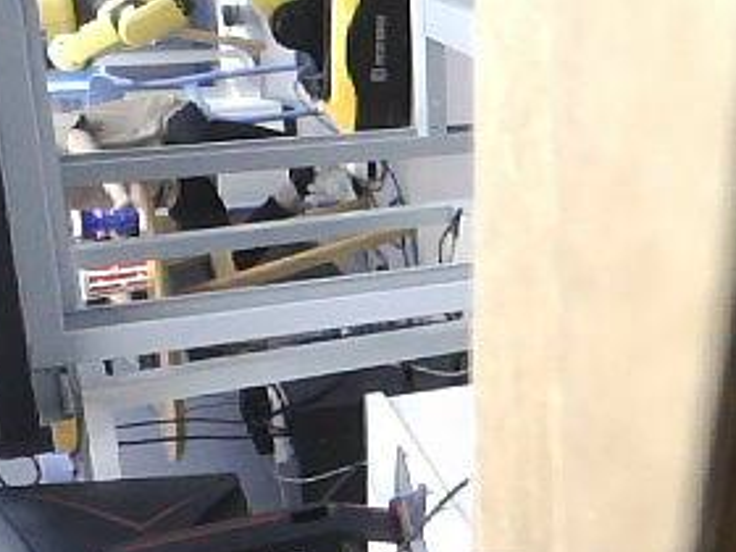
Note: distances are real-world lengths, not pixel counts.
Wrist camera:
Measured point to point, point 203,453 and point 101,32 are 1.1 metres apart.
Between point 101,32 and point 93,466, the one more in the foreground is point 93,466.
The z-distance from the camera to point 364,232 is 3.0 metres.
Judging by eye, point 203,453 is 3.6 metres from the camera.
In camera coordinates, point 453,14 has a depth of 2.5 metres.
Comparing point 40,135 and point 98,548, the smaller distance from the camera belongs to point 40,135.
